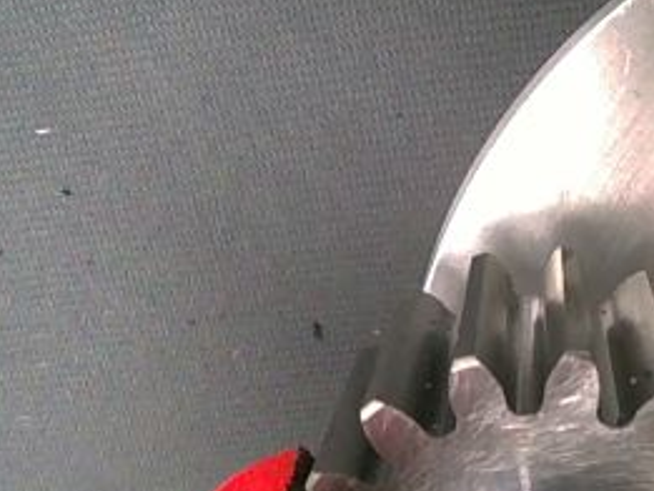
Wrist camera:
Operator: How far away does the spot at pixel <98, 134> sit from the point where this was shot (cm)? Just the number.
Robot: 11.9
Operator: The spot at pixel <640, 126> and the spot at pixel <154, 479>: which of them is farther from the lens?
Robot: spot at pixel <154, 479>
Operator: What distance separates the spot at pixel <324, 379> from the camera (cm)? Just the number.
Robot: 12.5
